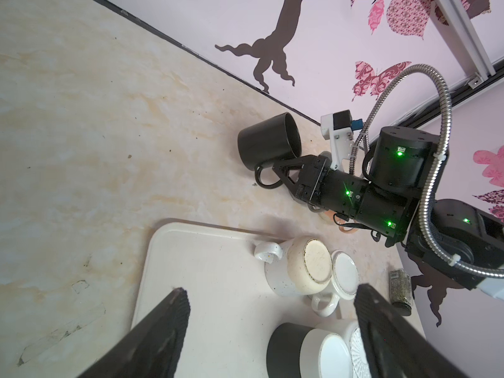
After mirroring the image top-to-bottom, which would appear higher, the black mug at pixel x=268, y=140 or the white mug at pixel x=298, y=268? The white mug
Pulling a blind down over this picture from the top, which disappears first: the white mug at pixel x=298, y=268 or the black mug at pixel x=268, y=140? The black mug
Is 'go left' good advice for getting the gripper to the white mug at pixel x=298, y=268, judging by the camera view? No
